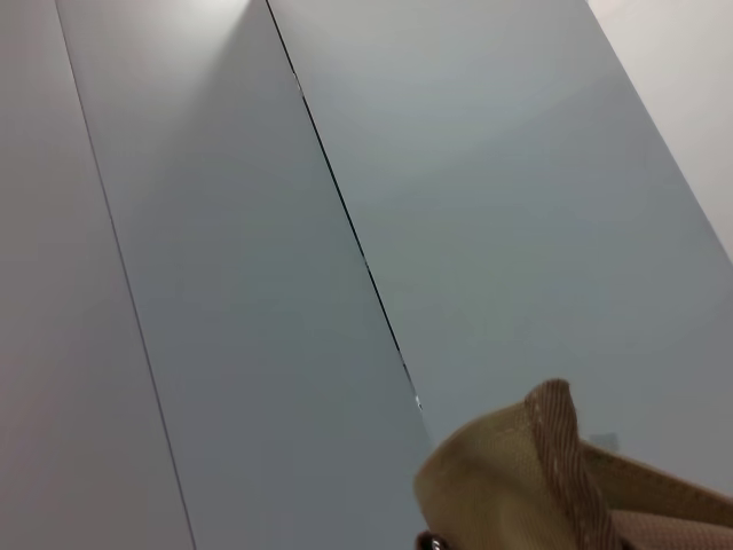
lens-to-pixel (401, 279) distance: 91.3 centimeters.
the grey panelled wall at (344, 228) depth: 92.7 centimeters.
lens-to-pixel (446, 361) distance: 87.3 centimeters.
farther item, pixel (667, 455) vs pixel (92, 499): Pixel (667, 455).
pixel (162, 23) z-depth: 79.5 centimeters.
sensor-to-pixel (416, 386) distance: 89.0 centimeters.
pixel (581, 170) depth (from camera): 81.3 centimeters.
the grey panelled wall at (344, 228) to pixel (401, 279) dist: 10.2 centimeters.
